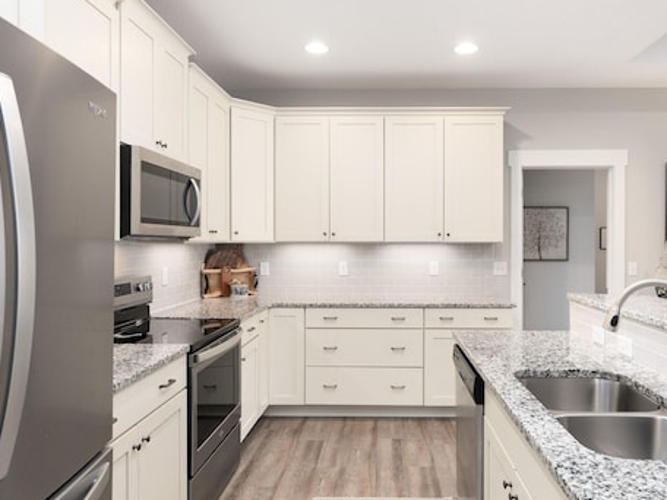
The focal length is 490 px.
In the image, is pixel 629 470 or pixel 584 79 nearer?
pixel 629 470

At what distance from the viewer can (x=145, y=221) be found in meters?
2.37

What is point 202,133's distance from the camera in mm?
3297

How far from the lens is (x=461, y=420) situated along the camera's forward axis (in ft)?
6.84

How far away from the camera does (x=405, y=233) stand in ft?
12.9

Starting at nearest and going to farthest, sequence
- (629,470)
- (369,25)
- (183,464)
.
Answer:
(629,470) → (183,464) → (369,25)

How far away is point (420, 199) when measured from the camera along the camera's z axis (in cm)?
391

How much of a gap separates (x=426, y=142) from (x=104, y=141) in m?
3.01

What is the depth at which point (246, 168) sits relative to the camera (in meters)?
3.89

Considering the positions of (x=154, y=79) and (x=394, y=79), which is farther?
(x=394, y=79)

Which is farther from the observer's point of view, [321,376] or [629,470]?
[321,376]

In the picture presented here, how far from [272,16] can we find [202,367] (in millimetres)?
2049

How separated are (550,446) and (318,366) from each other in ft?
9.43

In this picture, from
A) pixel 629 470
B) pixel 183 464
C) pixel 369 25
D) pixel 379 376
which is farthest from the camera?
pixel 379 376

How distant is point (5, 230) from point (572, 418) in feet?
4.67

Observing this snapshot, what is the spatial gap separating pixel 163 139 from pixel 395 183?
1.90m

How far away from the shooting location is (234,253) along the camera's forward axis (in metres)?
4.24

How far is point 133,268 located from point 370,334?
1.74 metres

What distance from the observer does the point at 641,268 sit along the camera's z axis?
404 cm

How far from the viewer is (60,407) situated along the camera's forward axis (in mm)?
1066

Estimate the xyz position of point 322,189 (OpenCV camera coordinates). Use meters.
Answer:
(-0.08, -0.50, 4.00)

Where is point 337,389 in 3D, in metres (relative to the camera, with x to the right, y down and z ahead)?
(0.04, 1.08, 3.78)

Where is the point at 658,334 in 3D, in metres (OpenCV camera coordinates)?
(1.13, 0.29, 1.59)
